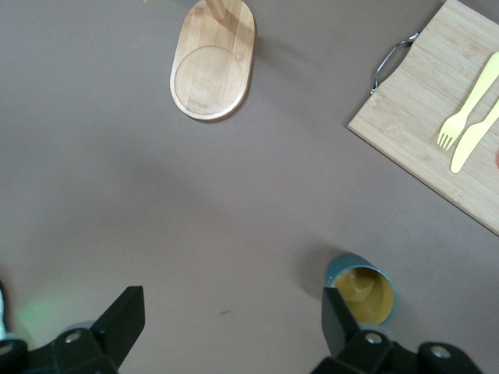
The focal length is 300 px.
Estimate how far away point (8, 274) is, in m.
0.57
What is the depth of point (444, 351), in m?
0.09
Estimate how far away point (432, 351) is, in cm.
9.6
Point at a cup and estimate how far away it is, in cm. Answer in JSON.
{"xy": [366, 288], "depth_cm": 45.7}
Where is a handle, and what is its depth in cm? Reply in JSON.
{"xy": [484, 79], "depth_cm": 42.6}
